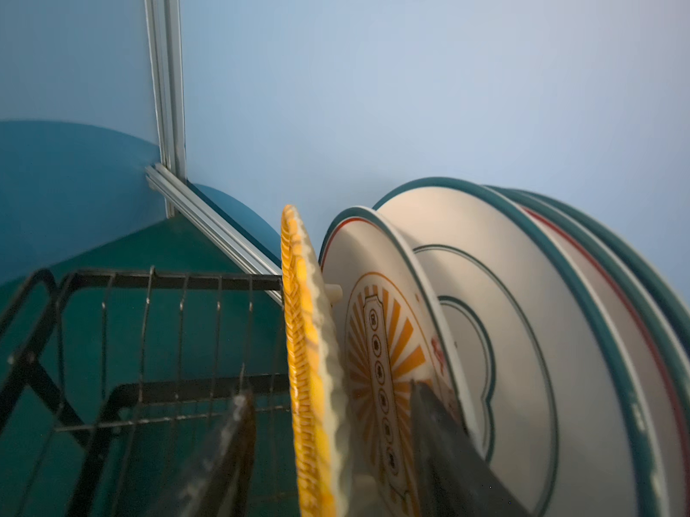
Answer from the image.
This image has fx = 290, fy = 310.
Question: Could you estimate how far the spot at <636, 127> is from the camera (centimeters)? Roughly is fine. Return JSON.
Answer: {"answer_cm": 22}

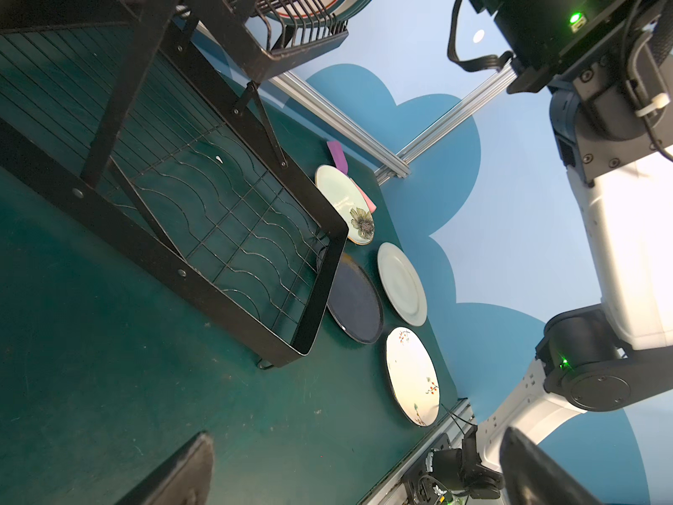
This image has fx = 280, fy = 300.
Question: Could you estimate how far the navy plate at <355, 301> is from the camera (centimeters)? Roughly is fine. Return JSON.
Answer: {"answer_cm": 56}

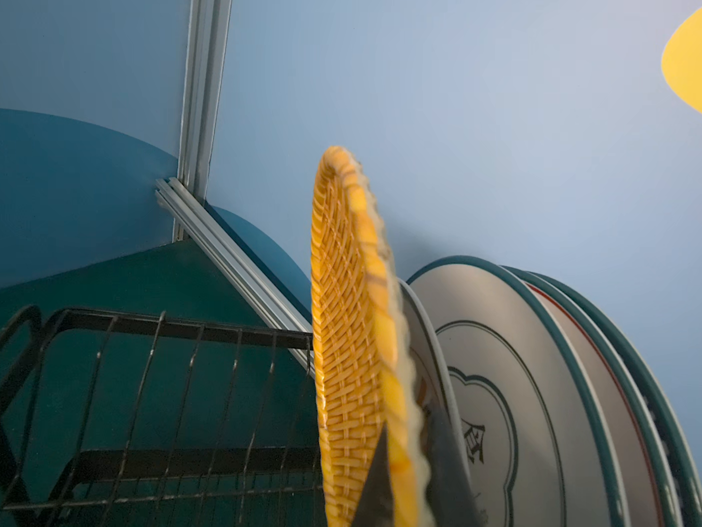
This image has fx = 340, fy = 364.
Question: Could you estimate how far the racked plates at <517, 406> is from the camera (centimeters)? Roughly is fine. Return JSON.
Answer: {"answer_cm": 15}

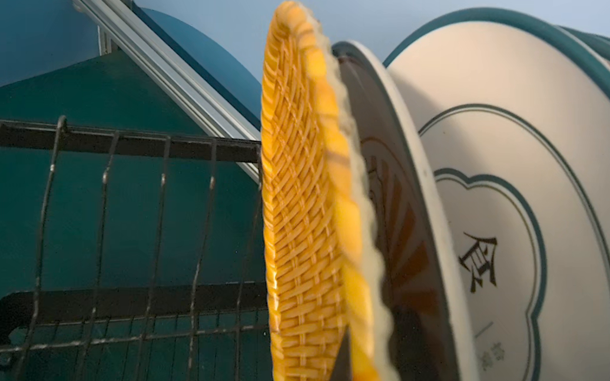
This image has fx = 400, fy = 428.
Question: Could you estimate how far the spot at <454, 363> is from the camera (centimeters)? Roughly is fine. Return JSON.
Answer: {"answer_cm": 7}

